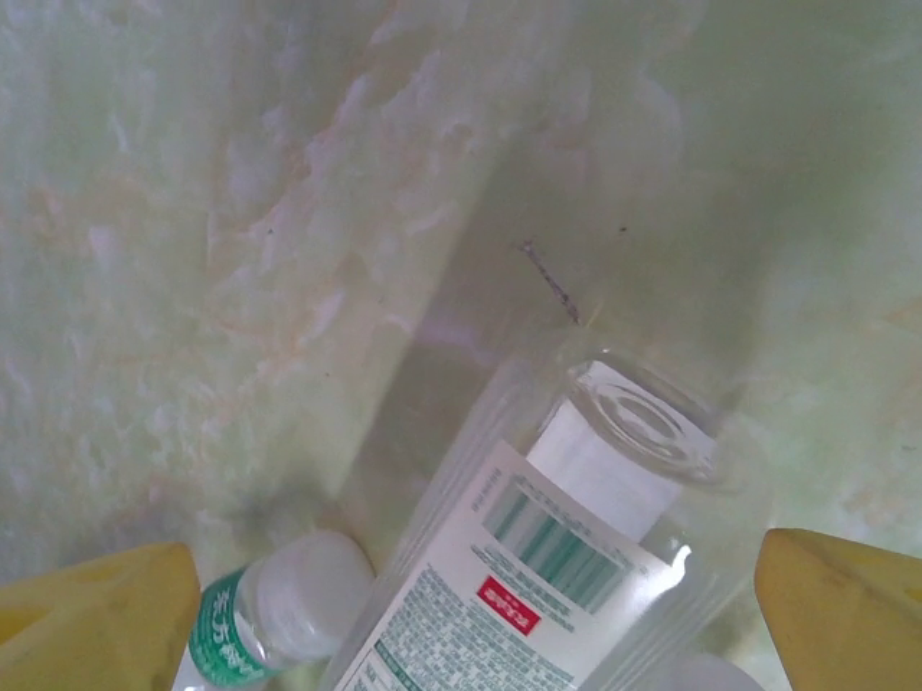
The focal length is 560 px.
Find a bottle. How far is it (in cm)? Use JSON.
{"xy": [587, 524], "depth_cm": 9.4}
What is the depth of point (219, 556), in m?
0.256
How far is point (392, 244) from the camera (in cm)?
17.9
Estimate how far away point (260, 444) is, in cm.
22.7
